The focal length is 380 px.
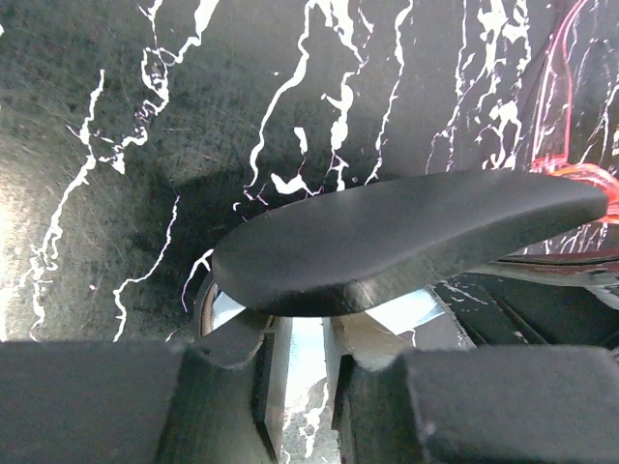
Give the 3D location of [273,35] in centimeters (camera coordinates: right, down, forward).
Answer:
(-1.5, -8.1, 15.2)

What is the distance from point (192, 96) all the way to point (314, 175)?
60 mm

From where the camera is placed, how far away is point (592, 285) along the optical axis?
130 millimetres

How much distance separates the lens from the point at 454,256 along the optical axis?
10.1 centimetres

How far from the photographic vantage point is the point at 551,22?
0.235m

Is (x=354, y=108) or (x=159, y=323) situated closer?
(x=159, y=323)

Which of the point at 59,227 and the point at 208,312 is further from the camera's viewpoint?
the point at 208,312

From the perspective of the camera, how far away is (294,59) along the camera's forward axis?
158 mm

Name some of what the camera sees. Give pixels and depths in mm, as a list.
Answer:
- light blue cloth (411, 307): 182 mm
- case (571, 87): 254 mm

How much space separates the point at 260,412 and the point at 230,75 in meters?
0.123

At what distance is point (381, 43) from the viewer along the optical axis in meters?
0.177

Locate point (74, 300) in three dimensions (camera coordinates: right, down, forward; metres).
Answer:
(-0.083, 0.023, 0.132)

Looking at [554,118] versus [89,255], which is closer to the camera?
[89,255]

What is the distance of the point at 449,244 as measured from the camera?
9.9cm

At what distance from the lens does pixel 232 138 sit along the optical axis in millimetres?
150

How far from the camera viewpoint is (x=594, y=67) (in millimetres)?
264

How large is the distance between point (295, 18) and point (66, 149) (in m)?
0.102

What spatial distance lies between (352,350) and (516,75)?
224 millimetres
